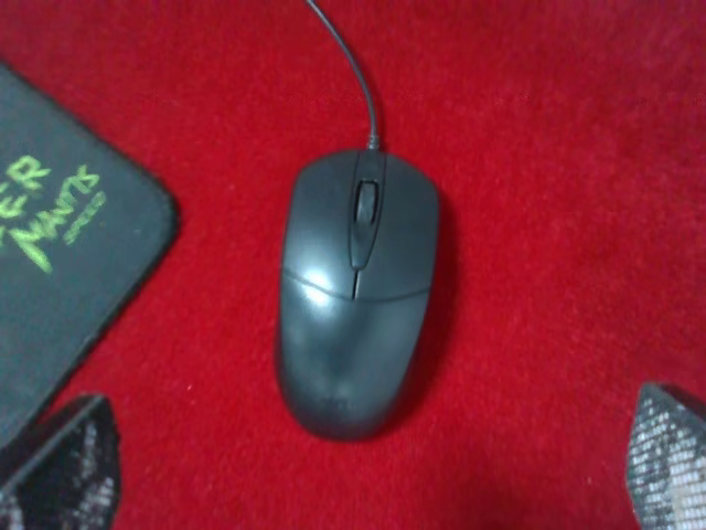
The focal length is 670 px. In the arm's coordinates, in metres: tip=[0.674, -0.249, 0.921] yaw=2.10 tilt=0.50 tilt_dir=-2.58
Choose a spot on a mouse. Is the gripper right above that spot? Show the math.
Mouse: at (359, 254)
Where the gripper would land: (357, 384)
Offset right in the image ≈ 0.000 m
Offset up in the image ≈ 0.046 m
Image right, in the arm's axes = (cos(yaw), sin(yaw)) = (cos(2.10), sin(2.10)) = (-0.505, 0.863)
Image up, in the arm's axes = (-sin(yaw), cos(yaw)) = (-0.863, -0.505)
Move = offset right × image right + offset up × image up = 0.000 × (-0.505, 0.863) + 0.046 × (-0.863, -0.505) = (-0.040, -0.023) m
New position = tip + move = (0.674, -0.249) + (-0.040, -0.023) = (0.634, -0.272) m
Length of the move = √((-0.040)² + (-0.023)²) = 0.046 m
Lined up (within 0.02 m)? 0.046 ≥ 0.02, so no
